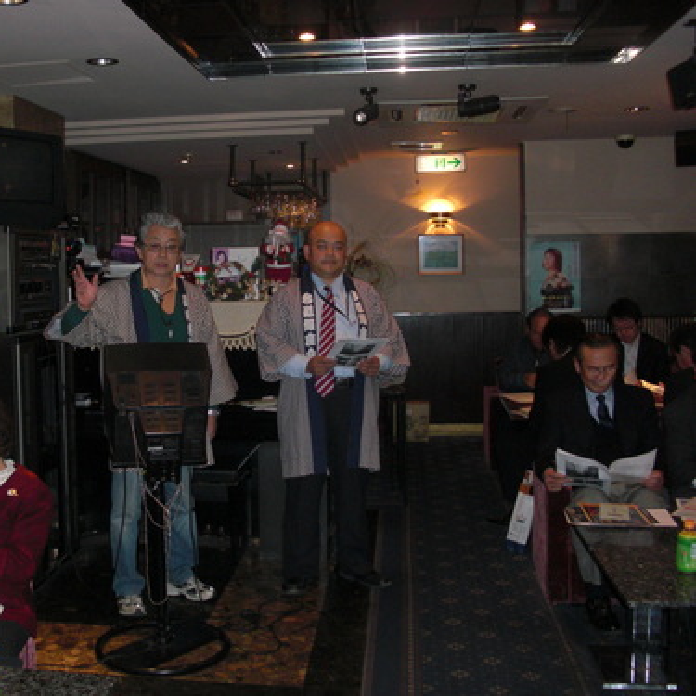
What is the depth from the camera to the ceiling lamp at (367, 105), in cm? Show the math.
Opposite edges: (365, 87), (365, 125)
Actual size parallel to the image plane ~ 20.4 cm
Size in the image = 125 - 87 = 38 px
Focal length ~ 960 px
Distance from the camera = focal length * actual size / size in the image = 960 * 20.4 / 38 = 515.4 cm
